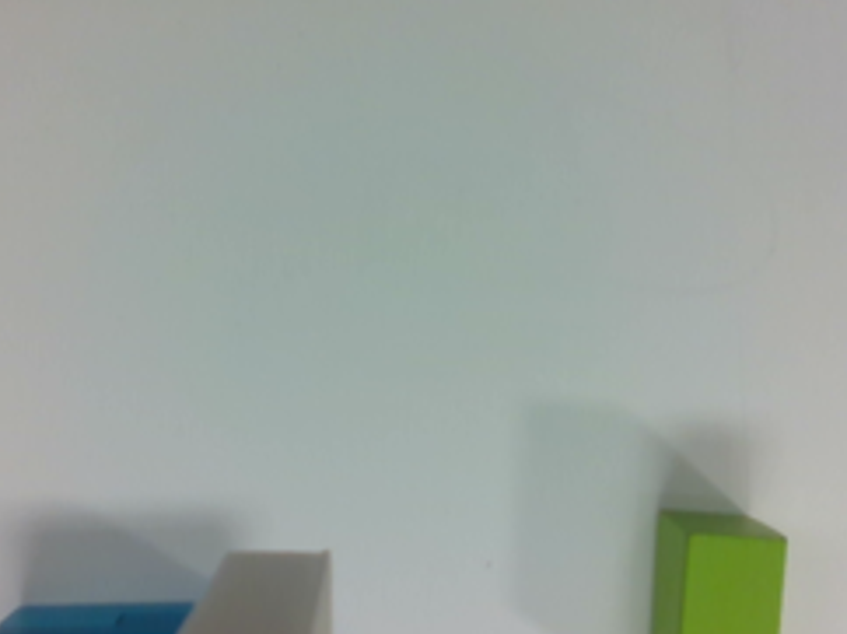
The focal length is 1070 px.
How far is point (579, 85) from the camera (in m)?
0.327
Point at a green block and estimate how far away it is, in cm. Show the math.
Position in the image: (719, 562)
Endpoints: (656, 615), (778, 621)
Span in the image = √((778 − 656)² + (621 − 615)²) = 122 px
Physical span ≈ 3.5 cm
Distance = focal length × physical span ÷ span in the image = 1070 × 3.5 ÷ 122 = 30.7 cm
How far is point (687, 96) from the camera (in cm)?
32.7
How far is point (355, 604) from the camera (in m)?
0.334
